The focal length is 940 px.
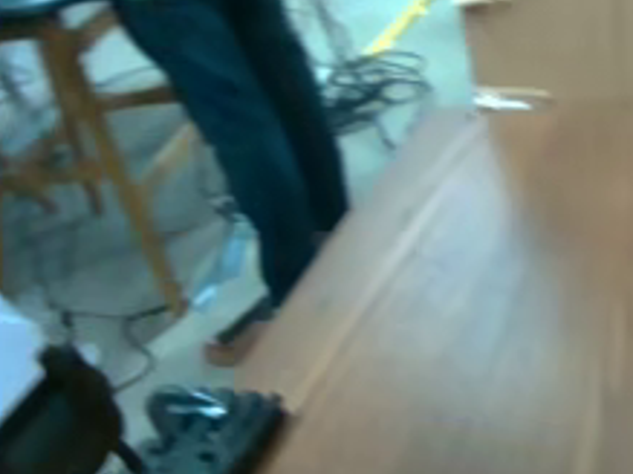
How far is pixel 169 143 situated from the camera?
2.687 metres

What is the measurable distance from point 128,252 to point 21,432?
6.909ft

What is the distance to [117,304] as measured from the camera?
234.2cm

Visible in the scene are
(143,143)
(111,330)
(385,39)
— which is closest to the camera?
(111,330)

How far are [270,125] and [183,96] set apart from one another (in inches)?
6.68

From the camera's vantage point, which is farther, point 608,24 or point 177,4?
point 177,4

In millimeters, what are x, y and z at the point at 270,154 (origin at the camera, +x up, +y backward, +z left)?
(163, -1916, 80)

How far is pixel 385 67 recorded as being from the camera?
304.9cm

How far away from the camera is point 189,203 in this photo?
2629mm

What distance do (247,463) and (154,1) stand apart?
51.17 inches

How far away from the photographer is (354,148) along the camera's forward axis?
2.663 m

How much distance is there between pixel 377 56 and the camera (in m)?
3.157

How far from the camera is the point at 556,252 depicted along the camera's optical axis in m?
0.674

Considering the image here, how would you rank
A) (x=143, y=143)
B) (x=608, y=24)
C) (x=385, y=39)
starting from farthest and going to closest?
(x=385, y=39), (x=143, y=143), (x=608, y=24)

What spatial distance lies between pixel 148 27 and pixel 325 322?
1.196m

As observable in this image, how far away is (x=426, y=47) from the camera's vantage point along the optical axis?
311.9 cm

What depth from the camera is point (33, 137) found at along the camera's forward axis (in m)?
2.621

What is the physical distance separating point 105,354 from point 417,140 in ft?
4.774

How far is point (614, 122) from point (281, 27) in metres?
1.220

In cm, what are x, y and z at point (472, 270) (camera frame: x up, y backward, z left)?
(-2.5, -68.8, -11.6)

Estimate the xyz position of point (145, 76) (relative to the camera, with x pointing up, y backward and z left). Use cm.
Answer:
(41.7, -257.3, 41.8)

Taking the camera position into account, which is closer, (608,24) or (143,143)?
(608,24)

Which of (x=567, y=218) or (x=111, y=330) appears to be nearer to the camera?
(x=567, y=218)
